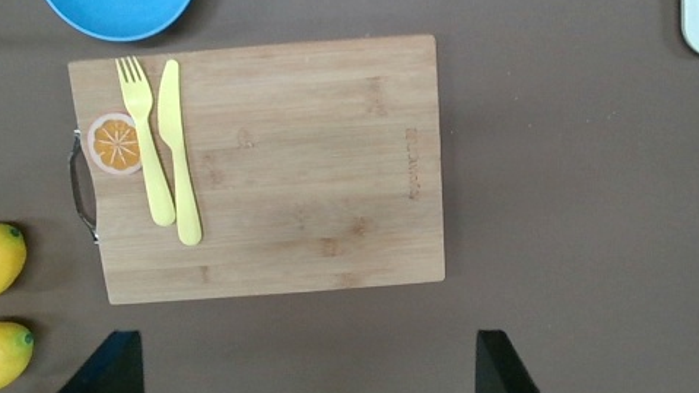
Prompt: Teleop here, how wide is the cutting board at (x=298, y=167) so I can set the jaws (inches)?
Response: 9.3

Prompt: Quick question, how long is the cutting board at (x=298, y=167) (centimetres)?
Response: 34.5

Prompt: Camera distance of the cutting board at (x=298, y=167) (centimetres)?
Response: 52.2

